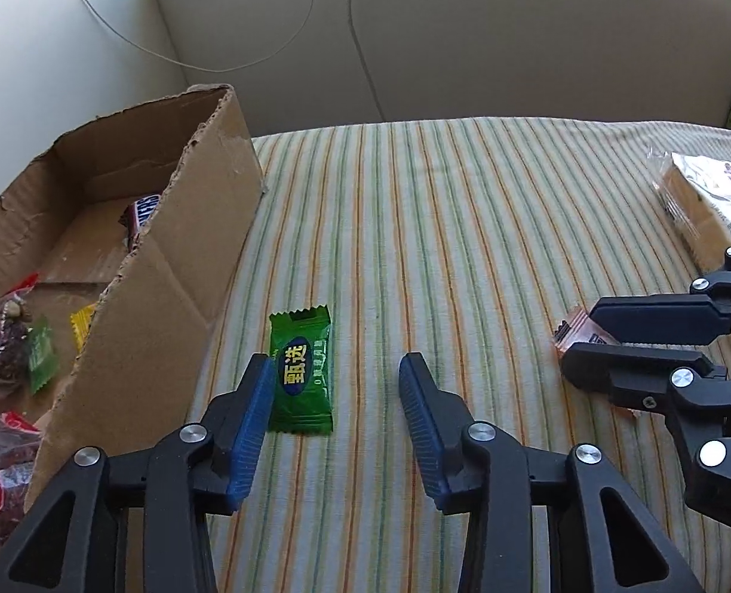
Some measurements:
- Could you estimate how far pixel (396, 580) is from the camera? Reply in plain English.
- 85 mm from the camera.
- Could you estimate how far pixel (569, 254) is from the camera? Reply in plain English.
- 147 mm from the camera.
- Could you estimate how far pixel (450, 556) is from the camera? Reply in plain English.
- 88 mm from the camera.
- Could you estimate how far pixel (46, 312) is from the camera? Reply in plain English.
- 152 mm from the camera.
